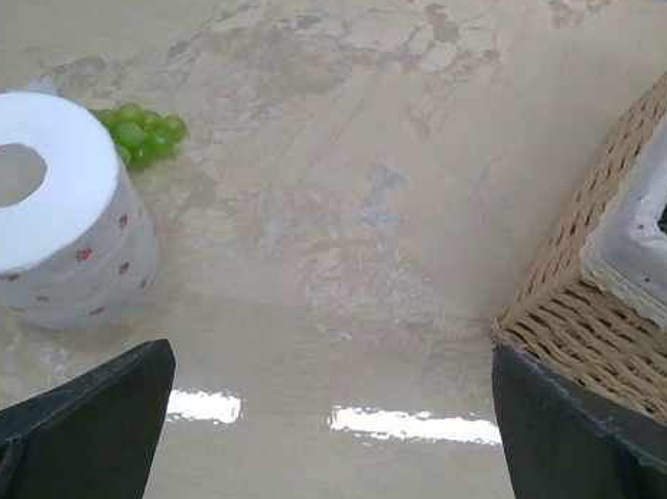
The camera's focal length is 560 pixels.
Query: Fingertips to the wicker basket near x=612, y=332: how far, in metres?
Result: 0.223 metres
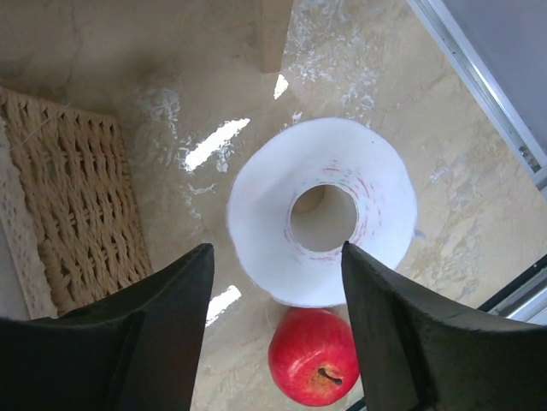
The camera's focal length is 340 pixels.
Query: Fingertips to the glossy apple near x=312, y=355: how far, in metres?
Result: 0.143 metres
